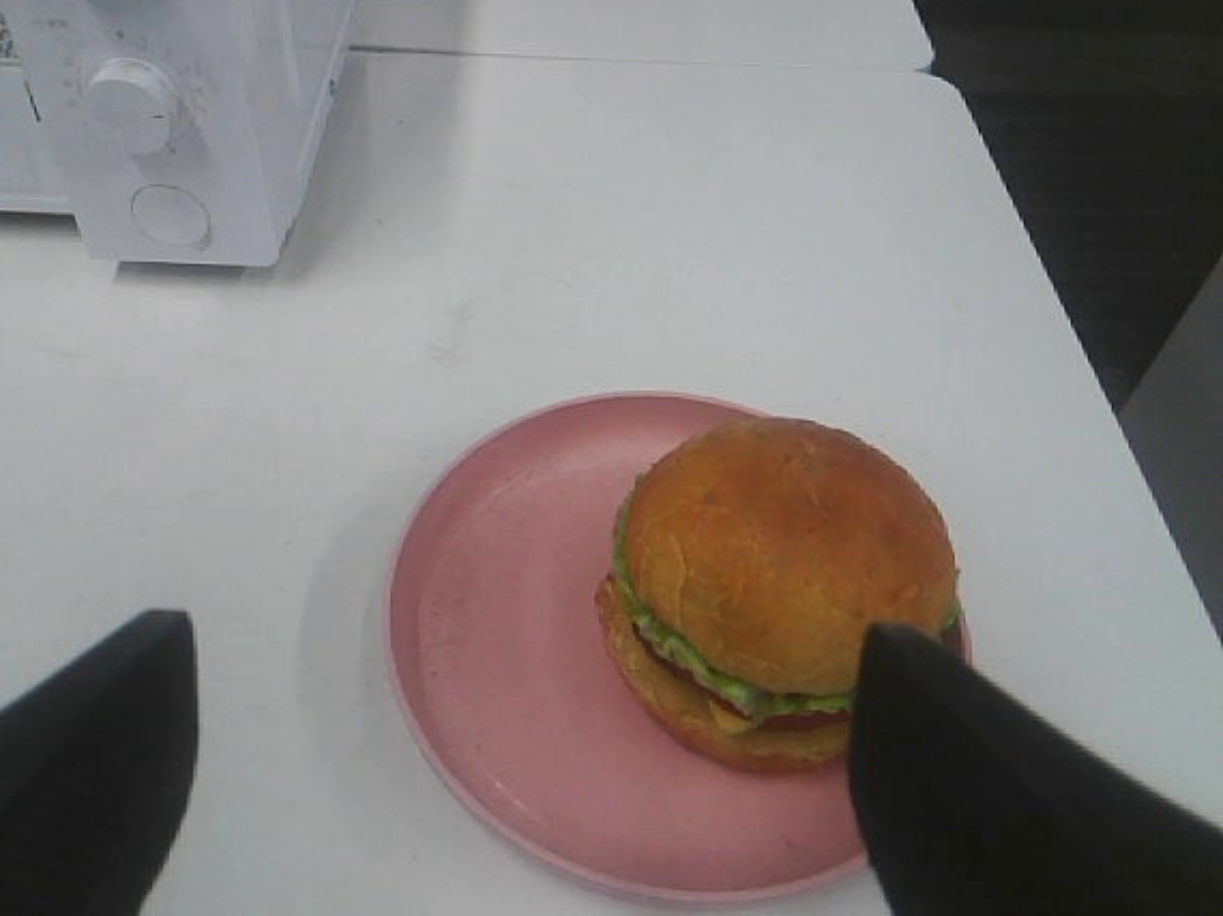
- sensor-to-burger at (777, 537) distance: 31.4cm
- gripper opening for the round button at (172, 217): 3.5cm
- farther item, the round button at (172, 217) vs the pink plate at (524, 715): the round button
